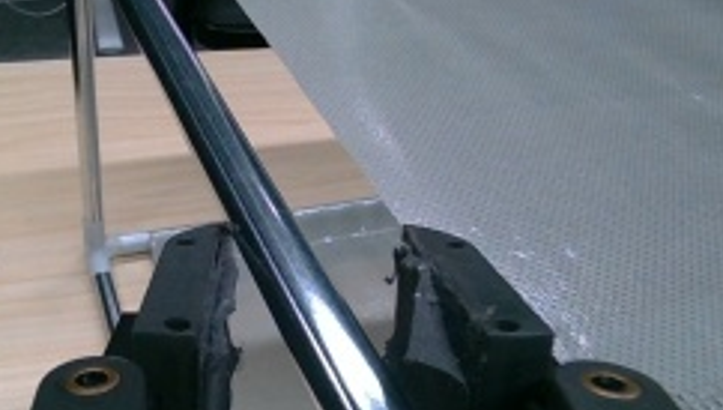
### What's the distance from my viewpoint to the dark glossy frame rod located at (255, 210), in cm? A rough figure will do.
Around 10 centimetres.

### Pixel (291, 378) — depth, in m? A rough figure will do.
Around 0.30 metres.

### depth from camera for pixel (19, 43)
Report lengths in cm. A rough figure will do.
Around 171 centimetres.

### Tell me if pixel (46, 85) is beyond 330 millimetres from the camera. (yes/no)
Yes.

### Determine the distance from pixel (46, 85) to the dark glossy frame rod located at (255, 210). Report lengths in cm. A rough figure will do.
Around 43 centimetres.

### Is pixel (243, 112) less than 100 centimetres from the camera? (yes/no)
Yes.

